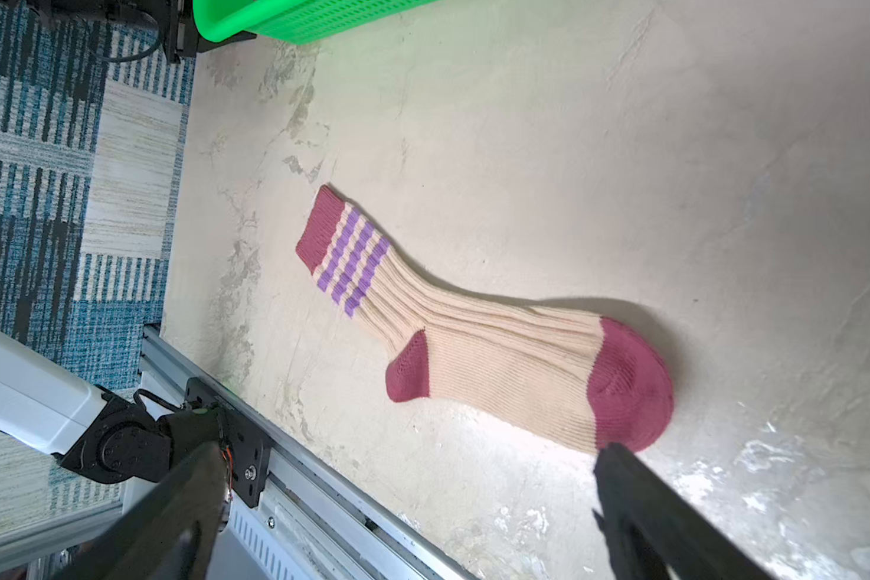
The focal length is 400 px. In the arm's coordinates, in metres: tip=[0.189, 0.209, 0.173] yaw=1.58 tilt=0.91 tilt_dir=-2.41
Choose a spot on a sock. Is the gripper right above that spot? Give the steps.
Sock: pixel (559, 371)
Where the gripper would land: (600, 390)
Offset right in the picture ~ -0.023 m
Offset up in the picture ~ 0.006 m
Picture right, in the arm's axes = (cos(yaw), sin(yaw)) = (cos(1.58), sin(1.58)) = (-0.009, 1.000)
Picture up, in the arm's axes = (-sin(yaw), cos(yaw)) = (-1.000, -0.009)
Move = offset right * picture right + offset up * picture up = -0.023 * (-0.009, 1.000) + 0.006 * (-1.000, -0.009) = (-0.006, -0.023) m
Target = tip + move = (0.189, 0.209) + (-0.006, -0.023) = (0.183, 0.186) m
Length of the move = sqrt((-0.006)**2 + (-0.023)**2) = 0.024 m
Lined up (within 0.02 m)? 0.024 >= 0.02, so no
